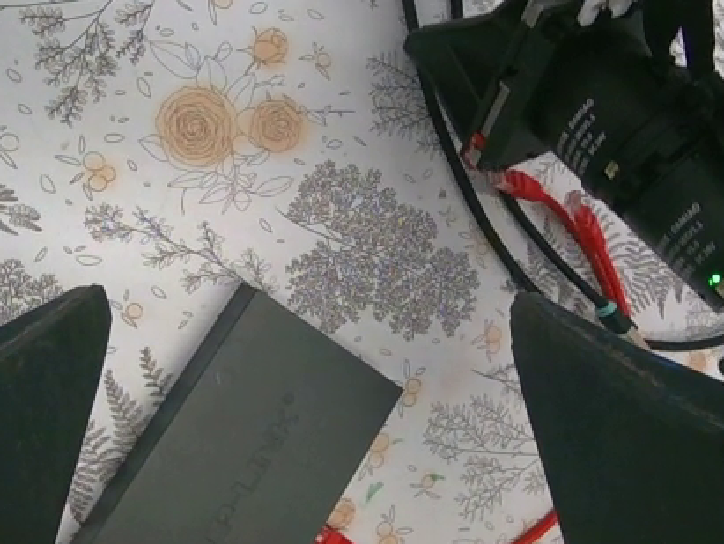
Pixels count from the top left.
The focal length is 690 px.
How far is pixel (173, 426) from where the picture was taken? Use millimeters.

The distance between the lens and pixel (173, 426) is 312 millimeters.

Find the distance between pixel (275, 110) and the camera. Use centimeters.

In this image, the depth of pixel (275, 110) is roughly 34.4 centimeters.

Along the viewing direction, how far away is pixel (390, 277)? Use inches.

From where the picture was taken, pixel (390, 277) is about 15.2 inches away.

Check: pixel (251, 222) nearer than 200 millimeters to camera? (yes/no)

No.

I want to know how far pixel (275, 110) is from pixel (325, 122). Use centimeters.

The Euclidean distance from pixel (275, 110) to pixel (325, 122) measures 2.8 centimeters.

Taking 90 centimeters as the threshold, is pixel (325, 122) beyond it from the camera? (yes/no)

No.

